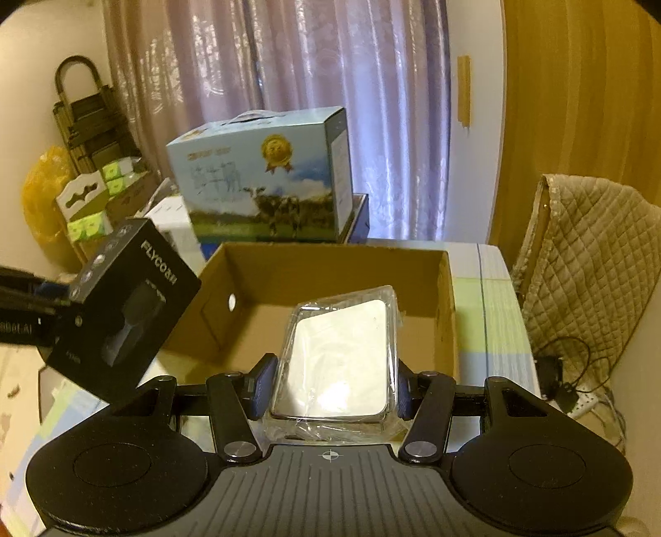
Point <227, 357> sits 45.2 centimeters from the camera.
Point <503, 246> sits 58.9 centimeters from the camera.
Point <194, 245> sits 56.0 centimeters from the camera.
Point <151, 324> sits 20.0 centimeters from the camera.
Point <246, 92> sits 121.1 centimeters from the camera.
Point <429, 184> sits 134.0 centimeters from the camera.
